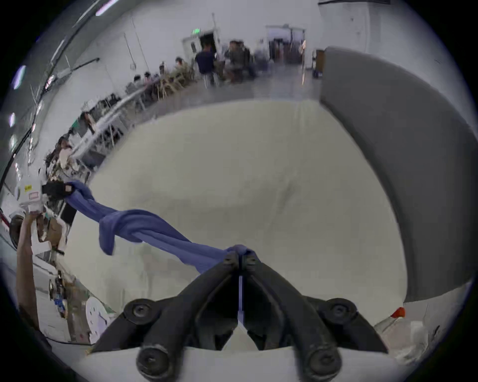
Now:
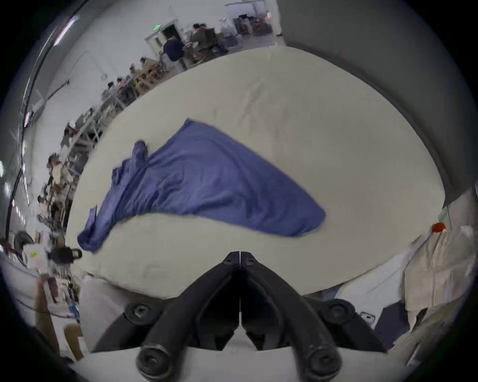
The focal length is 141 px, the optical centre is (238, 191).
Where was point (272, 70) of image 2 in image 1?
[307, 164]
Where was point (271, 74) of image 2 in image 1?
[305, 173]
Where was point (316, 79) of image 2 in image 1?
[341, 191]
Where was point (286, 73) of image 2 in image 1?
[318, 175]
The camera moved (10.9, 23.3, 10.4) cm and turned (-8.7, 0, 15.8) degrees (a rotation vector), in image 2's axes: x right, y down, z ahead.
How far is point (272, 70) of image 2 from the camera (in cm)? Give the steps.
Match in image 1: (307, 164)
Lens distortion: too large to triangulate
Depth by eye ≈ 45.1 cm
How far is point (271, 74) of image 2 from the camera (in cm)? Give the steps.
Match in image 1: (305, 173)
Lens distortion: too large to triangulate
Depth by eye ≈ 43.0 cm
